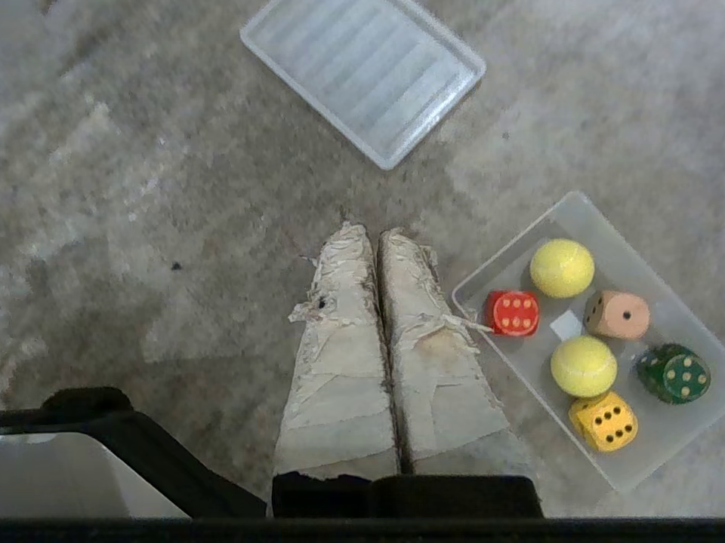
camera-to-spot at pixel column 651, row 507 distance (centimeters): 55.0
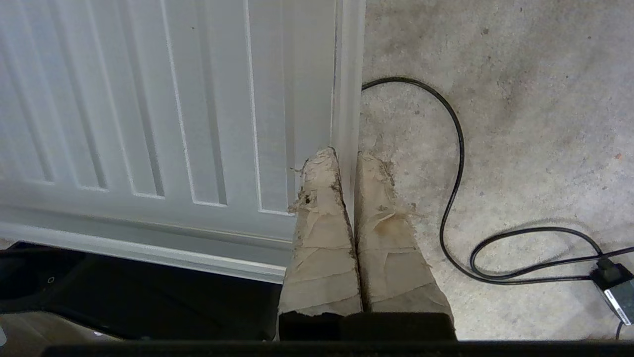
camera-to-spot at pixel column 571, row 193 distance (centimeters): 44.5
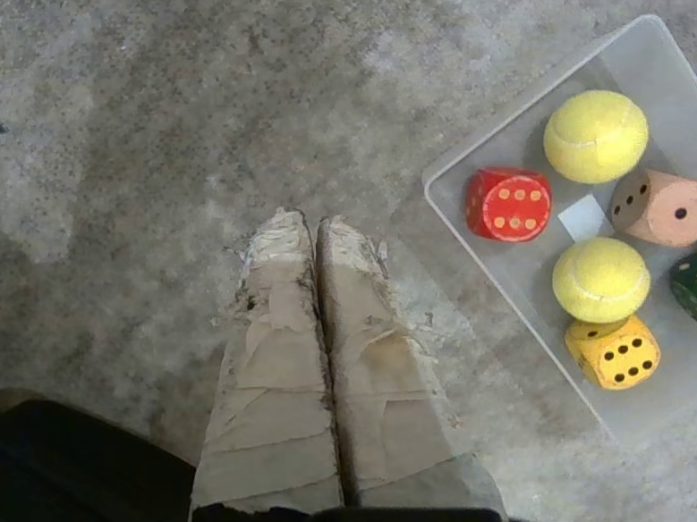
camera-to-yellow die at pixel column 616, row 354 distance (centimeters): 45.8
